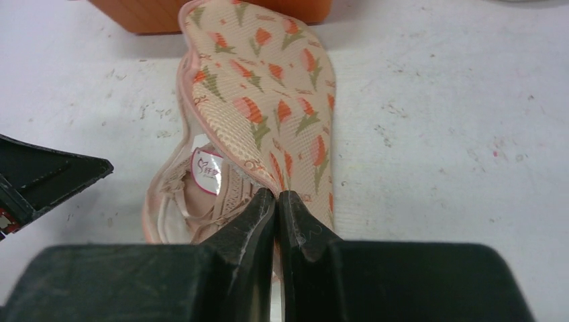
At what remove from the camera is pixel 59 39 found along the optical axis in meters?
0.498

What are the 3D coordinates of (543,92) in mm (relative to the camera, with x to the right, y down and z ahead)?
(265, -69, 291)

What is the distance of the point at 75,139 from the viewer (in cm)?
40.4

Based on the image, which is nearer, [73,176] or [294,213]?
[294,213]

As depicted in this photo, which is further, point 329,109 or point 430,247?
point 329,109

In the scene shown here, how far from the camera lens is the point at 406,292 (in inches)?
1.20

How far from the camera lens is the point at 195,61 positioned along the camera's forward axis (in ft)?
0.670

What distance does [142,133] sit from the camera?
382 millimetres

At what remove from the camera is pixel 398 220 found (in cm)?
27.7

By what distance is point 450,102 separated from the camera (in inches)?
12.15

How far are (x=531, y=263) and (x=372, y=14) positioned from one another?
1.048 feet

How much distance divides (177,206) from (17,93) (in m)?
0.406

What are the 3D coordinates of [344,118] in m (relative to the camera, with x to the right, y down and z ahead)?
(0.070, -0.048, 0.328)

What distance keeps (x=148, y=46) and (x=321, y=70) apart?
0.917ft

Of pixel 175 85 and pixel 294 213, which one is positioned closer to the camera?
pixel 294 213

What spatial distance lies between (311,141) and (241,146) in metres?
0.112

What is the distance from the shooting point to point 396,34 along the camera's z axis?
0.355 metres

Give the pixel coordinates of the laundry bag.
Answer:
(268, 100)
